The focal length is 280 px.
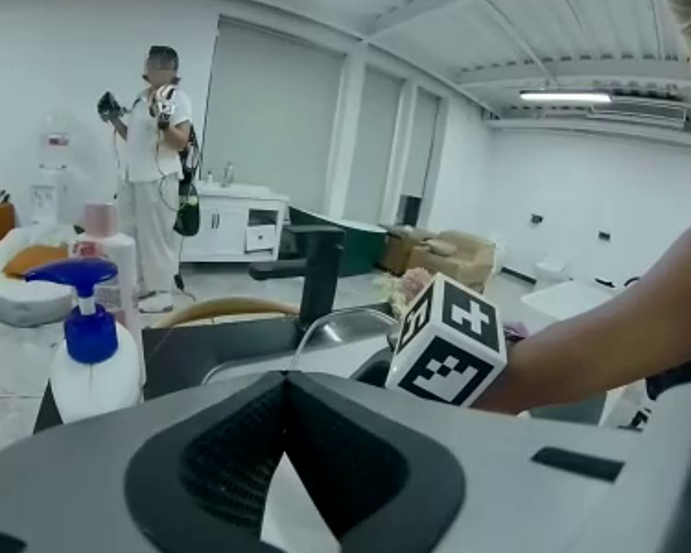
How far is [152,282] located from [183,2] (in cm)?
262.3

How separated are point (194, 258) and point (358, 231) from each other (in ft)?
5.398

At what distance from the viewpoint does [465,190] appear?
4737 mm

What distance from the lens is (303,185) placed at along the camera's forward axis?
3.134m

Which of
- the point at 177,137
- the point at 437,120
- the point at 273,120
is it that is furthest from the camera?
the point at 437,120

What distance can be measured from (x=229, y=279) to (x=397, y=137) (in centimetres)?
295.0

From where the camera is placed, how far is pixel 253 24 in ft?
6.649

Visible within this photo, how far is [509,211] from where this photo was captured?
4.685m

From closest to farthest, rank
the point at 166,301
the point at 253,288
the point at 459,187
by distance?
the point at 166,301, the point at 253,288, the point at 459,187

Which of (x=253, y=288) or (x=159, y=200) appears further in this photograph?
(x=253, y=288)

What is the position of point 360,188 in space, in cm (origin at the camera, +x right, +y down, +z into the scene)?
(22.2, -115.4, 361.4)

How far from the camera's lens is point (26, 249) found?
3.621 ft

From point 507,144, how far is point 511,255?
1925 mm

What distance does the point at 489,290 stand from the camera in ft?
12.321

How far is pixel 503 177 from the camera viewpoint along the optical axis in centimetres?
464.4

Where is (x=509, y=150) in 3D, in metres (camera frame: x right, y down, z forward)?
(2.991, -2.088, 4.454)

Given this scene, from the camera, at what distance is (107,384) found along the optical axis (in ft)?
0.383

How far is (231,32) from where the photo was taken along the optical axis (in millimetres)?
1964

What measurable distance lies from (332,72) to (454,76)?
1.918 metres

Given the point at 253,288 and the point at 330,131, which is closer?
the point at 253,288

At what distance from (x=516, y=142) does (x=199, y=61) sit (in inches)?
197.22

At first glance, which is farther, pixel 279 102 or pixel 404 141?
pixel 404 141

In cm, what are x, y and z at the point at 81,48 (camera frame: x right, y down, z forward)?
(-216.0, -192.2, 117.6)
